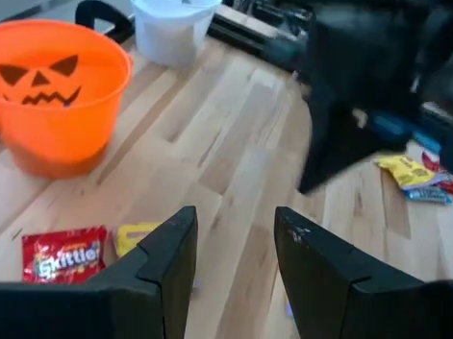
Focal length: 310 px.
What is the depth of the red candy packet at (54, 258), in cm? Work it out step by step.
Real size ≈ 6.9 cm
Opposite edges: (23, 262), (102, 253)
Size in the image = √((102 − 23)² + (262 − 253)²) = 80 px
Distance from the camera = focal length × real size / size in the image = 310 × 6.9 / 80 = 26.7 cm
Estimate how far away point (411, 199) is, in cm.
48.7
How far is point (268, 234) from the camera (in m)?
0.37
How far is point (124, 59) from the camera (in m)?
0.33
